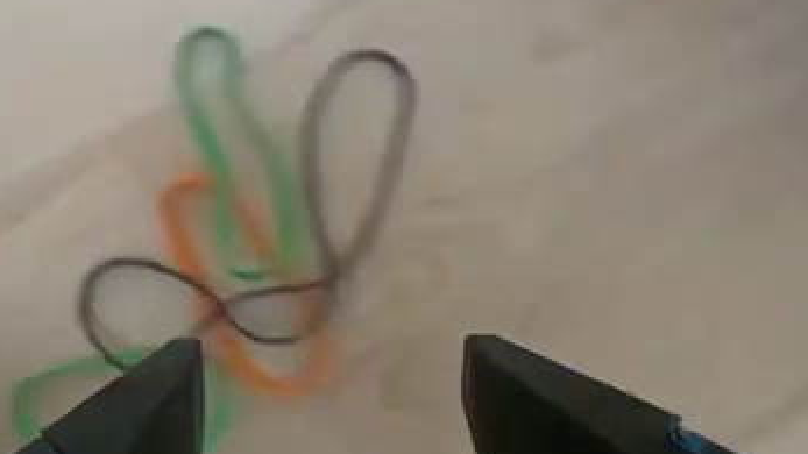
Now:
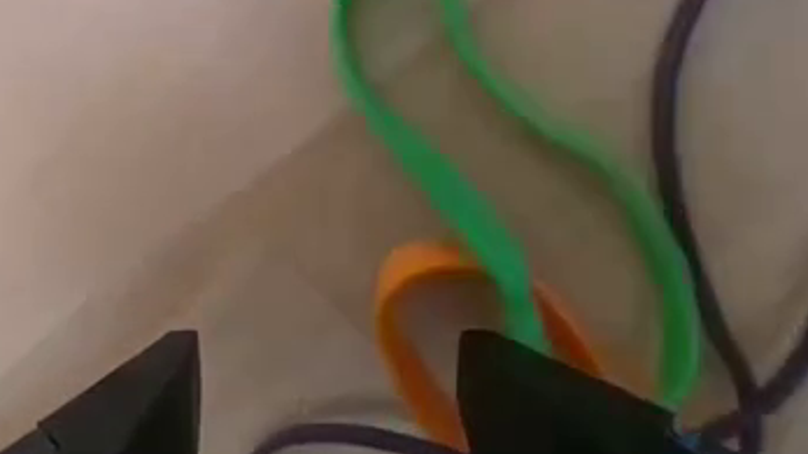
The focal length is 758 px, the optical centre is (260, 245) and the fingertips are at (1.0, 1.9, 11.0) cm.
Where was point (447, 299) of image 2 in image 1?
[205, 201]
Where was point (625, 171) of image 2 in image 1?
[289, 158]
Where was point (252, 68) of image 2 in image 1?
[134, 71]
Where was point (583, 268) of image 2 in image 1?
[265, 199]
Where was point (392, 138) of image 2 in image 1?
[193, 119]
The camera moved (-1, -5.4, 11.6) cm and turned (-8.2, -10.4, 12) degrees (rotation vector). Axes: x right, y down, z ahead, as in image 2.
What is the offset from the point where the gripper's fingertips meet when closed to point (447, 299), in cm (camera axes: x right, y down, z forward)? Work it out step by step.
In image 1: (205, 201)
Lens distortion: small
Corrected for the turn = (205, 201) rotated by (8.2, 10.4, -12) degrees = (323, 89)
Shift in y = 89 - 299 = -210 px
Pixels from centre = 89 - 245 = -156 px
Depth = (focal length * move down - pixels from centre * move ahead) / shift = (758 * (-5.4) - (-156) * 11.6) / (-210) = (-4093.2 - (-1809.6)) / (-210) = -2283.6 / (-210) = 10.9 cm
Right of the camera = (x - centre x) * depth / focal length = (447 - 260) * 10.9 / 758 = 2.7 cm
Down from the camera = (y - centre y) * depth / focal length = (299 - 245) * 10.9 / 758 = 0.8 cm
From the fingertips = (right, down, depth) - fingertips = (2.7, 0.8, 10.9) - (1.0, 1.9, 11.0) = (1.7, -1.1, -0.1) cm
Between the fingers? maybe
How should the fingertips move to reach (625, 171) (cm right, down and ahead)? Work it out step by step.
In image 1: (289, 158)
Lens distortion: small
Corrected for the turn = (289, 158) rotated by (8.2, 10.4, -12) degrees = (400, 24)
Shift in x = 400 - 625 = -225 px
Pixels from centre = 400 - 260 = 140 px
Depth = (focal length * move right - pixels from centre * move ahead) / shift = (758 * (-1) - 140 * 11.6) / (-225) = (-758 - 1624) / (-225) = -2382 / (-225) = 10.6 cm
Right of the camera = (x - centre x) * depth / focal length = (625 - 260) * 10.6 / 758 = 5.1 cm
Down from the camera = (y - centre y) * depth / focal length = (171 - 245) * 10.6 / 758 = -1.0 cm
From the fingertips = (right, down, depth) - fingertips = (5.1, -1.0, 10.6) - (1.0, 1.9, 11.0) = (4.1, -2.9, -0.4) cm
Between the fingers? no
